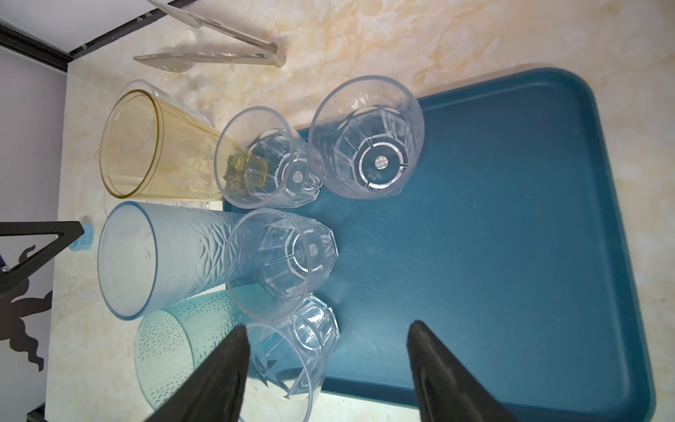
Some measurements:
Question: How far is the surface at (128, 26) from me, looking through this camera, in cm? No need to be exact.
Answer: About 47 centimetres.

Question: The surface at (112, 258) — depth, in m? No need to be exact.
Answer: Roughly 0.19 metres.

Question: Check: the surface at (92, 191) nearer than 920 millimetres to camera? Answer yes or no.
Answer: yes

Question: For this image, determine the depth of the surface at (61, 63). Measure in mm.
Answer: 545 millimetres.

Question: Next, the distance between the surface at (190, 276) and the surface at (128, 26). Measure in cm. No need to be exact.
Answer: The distance is about 56 centimetres.

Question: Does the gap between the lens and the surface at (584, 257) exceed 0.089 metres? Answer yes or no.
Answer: yes

